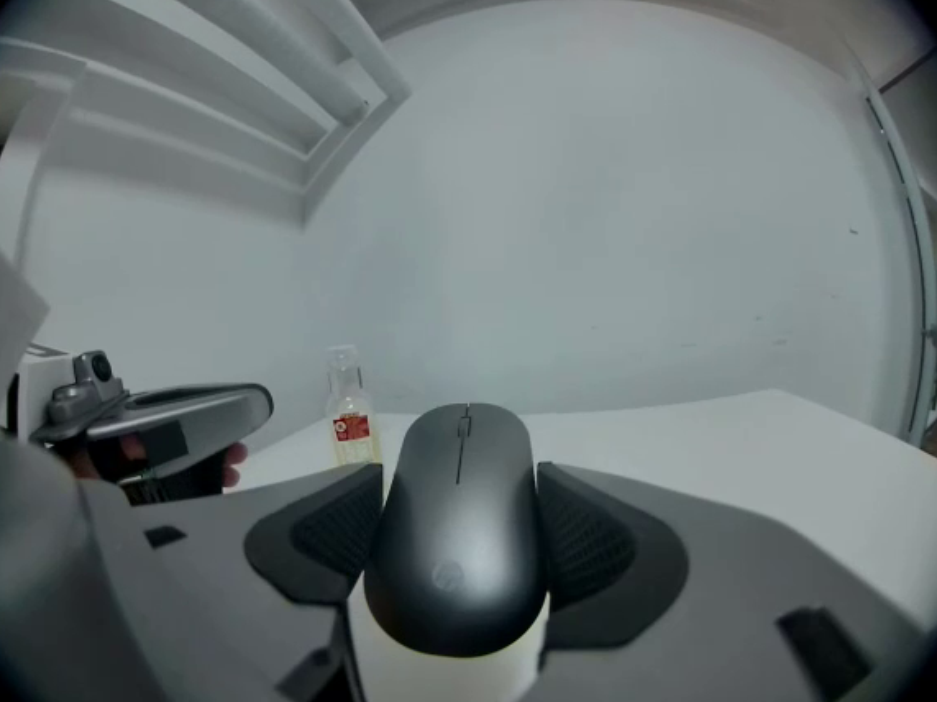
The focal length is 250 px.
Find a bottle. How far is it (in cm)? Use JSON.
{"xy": [350, 415], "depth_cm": 28.5}
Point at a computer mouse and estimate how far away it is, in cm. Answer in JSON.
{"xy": [457, 566], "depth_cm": 5.8}
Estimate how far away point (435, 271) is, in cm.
72.7
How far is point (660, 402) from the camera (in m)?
0.571
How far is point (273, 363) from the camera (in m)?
0.731
